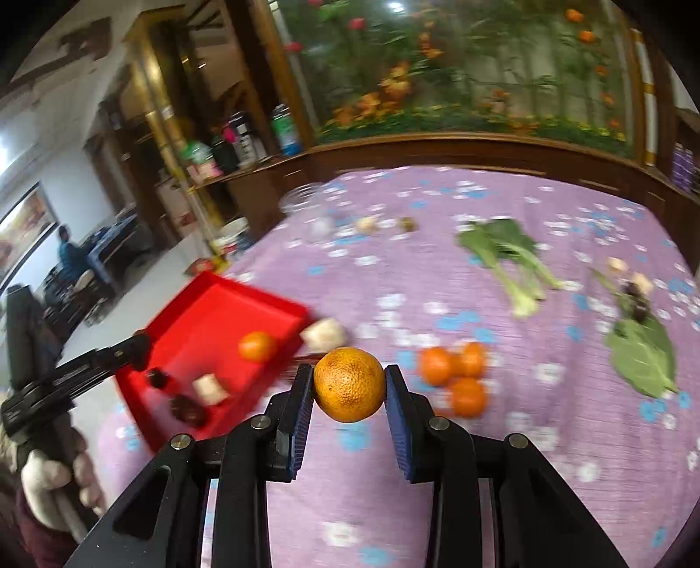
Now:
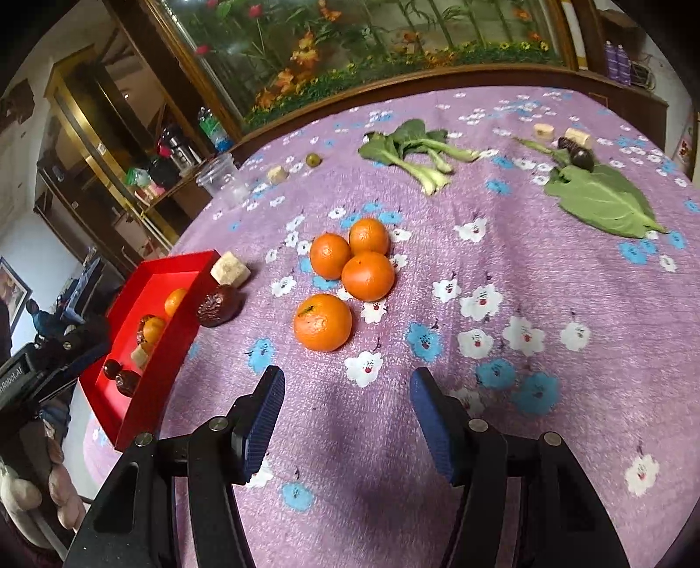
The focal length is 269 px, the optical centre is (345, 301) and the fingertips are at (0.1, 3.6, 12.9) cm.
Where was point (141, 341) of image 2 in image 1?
[208, 373]
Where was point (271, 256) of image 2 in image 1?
[363, 331]
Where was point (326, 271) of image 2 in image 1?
[433, 381]
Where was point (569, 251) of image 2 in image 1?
[605, 404]
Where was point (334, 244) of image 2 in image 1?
[444, 360]
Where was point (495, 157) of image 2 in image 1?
[574, 294]
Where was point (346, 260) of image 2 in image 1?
[449, 375]
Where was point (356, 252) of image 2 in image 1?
[461, 373]
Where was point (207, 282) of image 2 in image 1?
[296, 338]
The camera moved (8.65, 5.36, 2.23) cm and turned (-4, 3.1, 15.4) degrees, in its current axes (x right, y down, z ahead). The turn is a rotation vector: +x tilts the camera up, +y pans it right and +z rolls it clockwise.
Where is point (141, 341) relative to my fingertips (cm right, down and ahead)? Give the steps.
Match in image 1: (208, 373)
Lens distortion: too large to triangulate
Estimated depth ≈ 24.6 cm
Right of the camera ≈ -24.0 cm
Down from the camera ≈ 4.7 cm
Offset = (right, down, depth) − fingertips = (-24.0, 4.7, 24.6) − (0.1, 3.6, 12.9) = (-24.1, 1.1, 11.7) cm
If I closed now, would that point be between the fingertips? no
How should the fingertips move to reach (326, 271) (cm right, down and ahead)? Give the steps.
Match in image 1: (433, 381)
Lens distortion: too large to triangulate
Estimated depth ≈ 19.4 cm
Right of the camera = (x − centre x) × depth ÷ focal length = (326 − 345) × 19.4 ÷ 269 = -1.4 cm
Down from the camera = (y − centre y) × depth ÷ focal length = (271 − 301) × 19.4 ÷ 269 = -2.2 cm
Offset = (right, down, depth) − fingertips = (-1.4, -2.2, 19.4) − (0.1, 3.6, 12.9) = (-1.5, -5.8, 6.5) cm
If I closed now, would that point be between the fingertips? no
